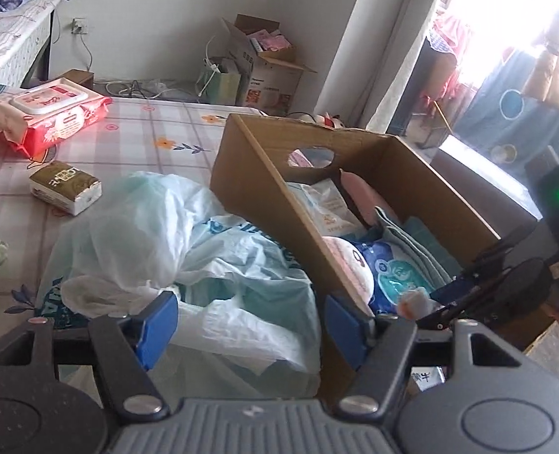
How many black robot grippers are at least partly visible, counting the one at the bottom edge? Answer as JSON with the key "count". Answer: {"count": 2}
Distance of the spot at x=63, y=187 from the lens? Answer: about 350 millimeters
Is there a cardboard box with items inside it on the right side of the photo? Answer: Yes, there is.
Distance between the spot at x=63, y=187 and the point at x=493, y=154 please Answer: about 2511 millimeters
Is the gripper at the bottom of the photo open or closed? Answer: The gripper is open, with its jaws spread apart.
